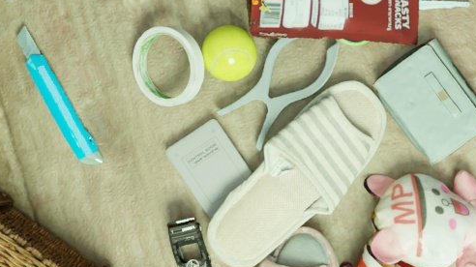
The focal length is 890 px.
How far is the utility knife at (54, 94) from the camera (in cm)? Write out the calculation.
Edge pixels: (18, 32), (96, 164)
True size parallel to the image plane ≈ 18.5 cm
Size in the image = sqrt((96 - 18)^2 + (164 - 32)^2) = 153 px
Distance = focal length * true size / size in the image = 890 * 18.5 / 153 = 107.6 cm
